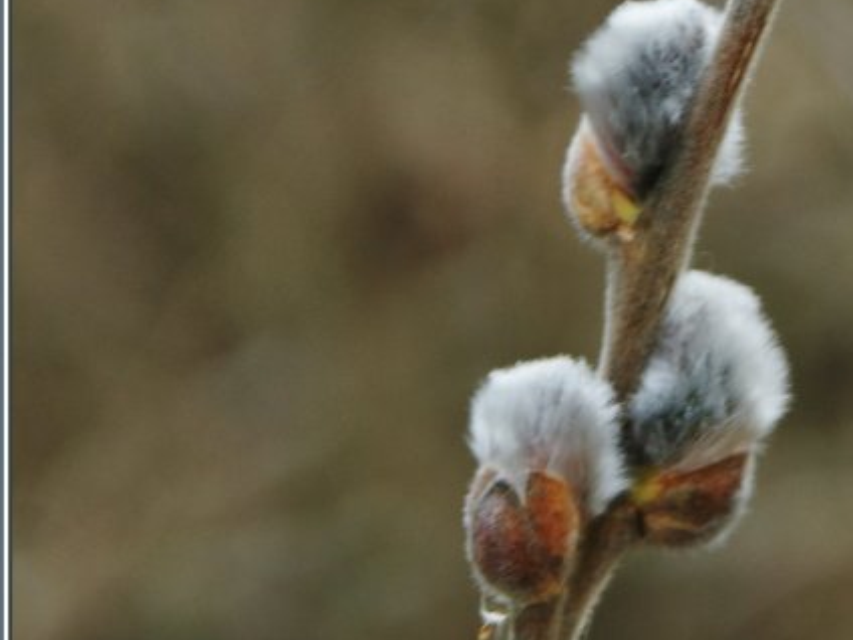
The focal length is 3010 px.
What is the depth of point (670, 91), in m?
0.165
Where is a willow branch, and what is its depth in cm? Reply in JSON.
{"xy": [556, 616], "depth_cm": 16.5}
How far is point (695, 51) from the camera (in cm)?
16.6
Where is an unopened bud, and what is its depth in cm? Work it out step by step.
Pixel: (703, 411)
Opposite edges: (676, 544), (729, 282)
Apparent size = √((729 - 676)² + (544 - 282)²) = 267 px
Real size ≈ 1.5 cm
Depth = focal length · real size / apparent size = 3010 · 1.5 / 267 = 16.9 cm
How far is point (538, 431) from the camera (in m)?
0.162
